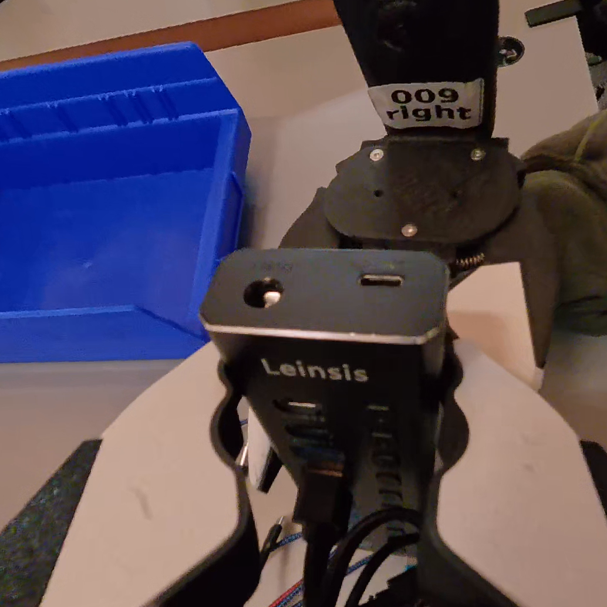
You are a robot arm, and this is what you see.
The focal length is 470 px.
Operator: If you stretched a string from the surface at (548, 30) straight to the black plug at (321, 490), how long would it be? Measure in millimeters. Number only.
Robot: 469
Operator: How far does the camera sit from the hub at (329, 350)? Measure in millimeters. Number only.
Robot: 95
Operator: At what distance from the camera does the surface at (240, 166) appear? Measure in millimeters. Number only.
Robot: 404
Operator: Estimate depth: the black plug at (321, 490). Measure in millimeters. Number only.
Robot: 132
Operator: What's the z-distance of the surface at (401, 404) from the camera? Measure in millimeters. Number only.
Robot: 102
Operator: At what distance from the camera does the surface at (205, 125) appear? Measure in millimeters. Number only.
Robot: 423
